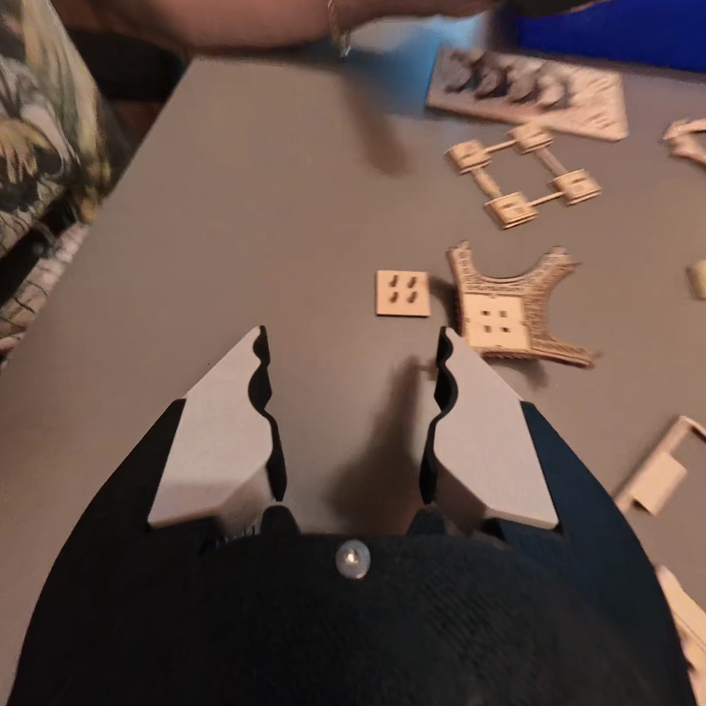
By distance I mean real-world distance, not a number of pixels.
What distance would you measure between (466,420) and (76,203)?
1.003ft

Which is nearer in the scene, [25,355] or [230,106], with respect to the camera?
[25,355]

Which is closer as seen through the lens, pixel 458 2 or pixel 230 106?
pixel 458 2

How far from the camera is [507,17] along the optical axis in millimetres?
310

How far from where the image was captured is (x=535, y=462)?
2.76 inches

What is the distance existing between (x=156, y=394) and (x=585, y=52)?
47.2 cm

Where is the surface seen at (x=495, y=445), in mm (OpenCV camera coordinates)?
(36, 23, 74)

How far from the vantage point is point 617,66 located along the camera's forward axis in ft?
0.938

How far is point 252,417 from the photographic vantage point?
0.081 meters

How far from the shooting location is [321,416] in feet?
0.526

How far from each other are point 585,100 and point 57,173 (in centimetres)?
42.4

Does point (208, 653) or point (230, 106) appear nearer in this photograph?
point (208, 653)

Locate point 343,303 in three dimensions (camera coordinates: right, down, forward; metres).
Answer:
(-0.006, -0.031, 0.185)

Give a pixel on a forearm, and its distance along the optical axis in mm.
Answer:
[229, 22], 253 mm

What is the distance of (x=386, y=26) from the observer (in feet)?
0.975

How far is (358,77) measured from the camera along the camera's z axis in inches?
10.46

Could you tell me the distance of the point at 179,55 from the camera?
311 mm
